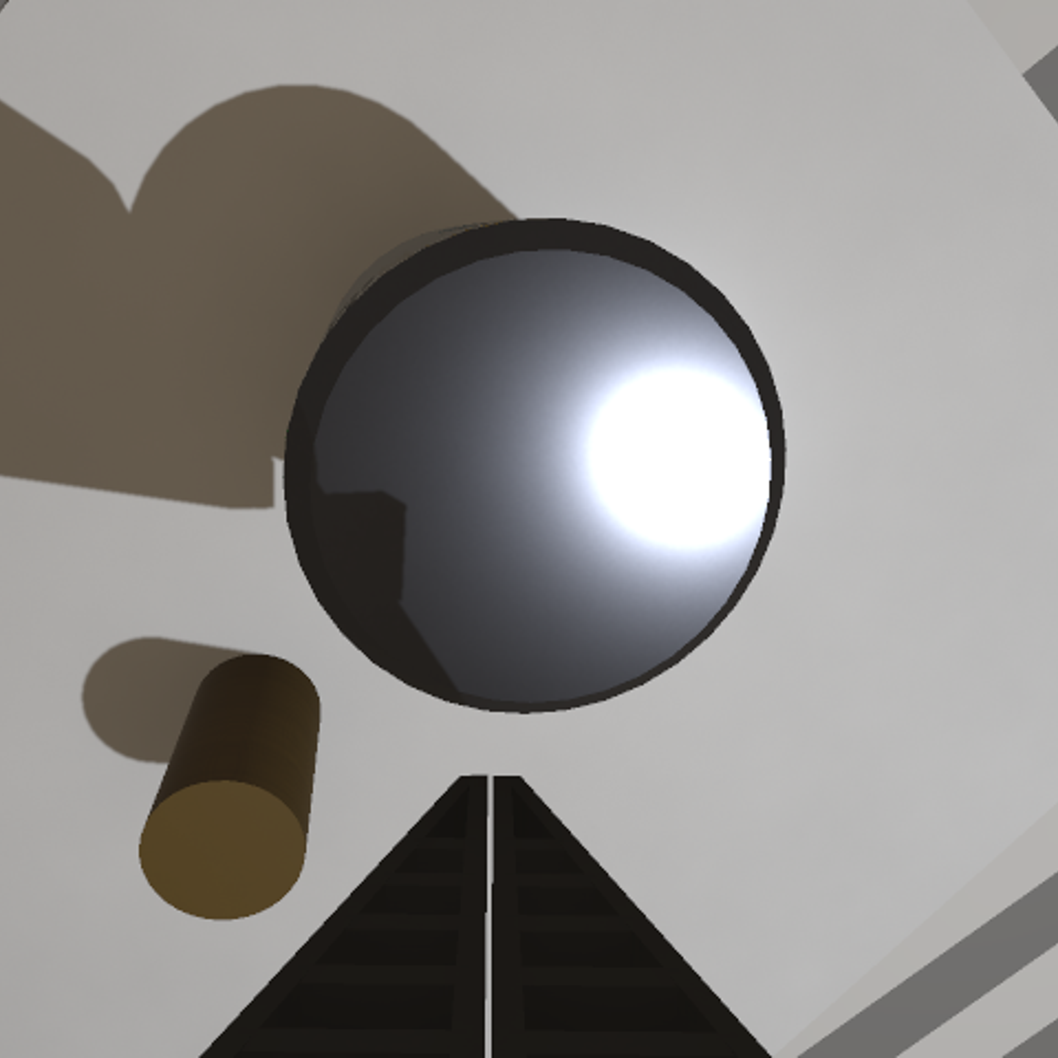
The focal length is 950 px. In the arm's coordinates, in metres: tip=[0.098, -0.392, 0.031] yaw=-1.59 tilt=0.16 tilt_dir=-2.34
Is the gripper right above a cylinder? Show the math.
Cylinder: at (236, 792)
Going straight down, the gripper lands at: (437, 549)
Gap right in the image ≈ -0.045 m
Gap up in the image ≈ -0.031 m
Image right, in the arm's axes = (cos(yaw), sin(yaw)) = (cos(-1.59), sin(-1.59)) = (-0.019, -1.000)
Image up, in the arm's axes = (-sin(yaw), cos(yaw)) = (1.000, -0.019)
Move = gap right × image right + gap up × image up = -0.045 × (-0.019, -1.000) + (-0.031) × (1.000, -0.019) = (-0.030, 0.046) m
Goal = tip + move = (0.098, -0.392) + (-0.030, 0.046) = (0.068, -0.346) m
Distance to move = √((-0.030)² + 0.046²) = 0.055 m
Lined up (within 0.02 m)? 0.055 ≥ 0.02, so no
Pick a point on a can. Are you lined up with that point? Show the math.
Can: at (532, 463)
Going straight down, the gripper lands at: (437, 549)
Gap right in the image ≈ 0.007 m
Gap up in the image ≈ 0.048 m
Image right, in the arm's axes = (cos(yaw), sin(yaw)) = (cos(-1.59), sin(-1.59)) = (-0.019, -1.000)
Image up, in the arm's axes = (-sin(yaw), cos(yaw)) = (1.000, -0.019)
Move = gap right × image right + gap up × image up = 0.007 × (-0.019, -1.000) + 0.048 × (1.000, -0.019) = (0.048, -0.008) m
Goal = tip + move = (0.098, -0.392) + (0.048, -0.008) = (0.146, -0.400) m
Distance to move = √(0.048² + (-0.008)²) = 0.049 m
Lined up (within 0.02 m)? 0.049 ≥ 0.02, so no
